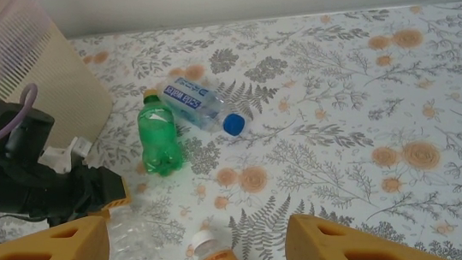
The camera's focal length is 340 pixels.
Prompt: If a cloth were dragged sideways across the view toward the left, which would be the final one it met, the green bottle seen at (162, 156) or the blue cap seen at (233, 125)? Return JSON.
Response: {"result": "the green bottle"}

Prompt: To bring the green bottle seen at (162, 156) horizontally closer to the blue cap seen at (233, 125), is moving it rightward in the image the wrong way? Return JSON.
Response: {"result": "no"}

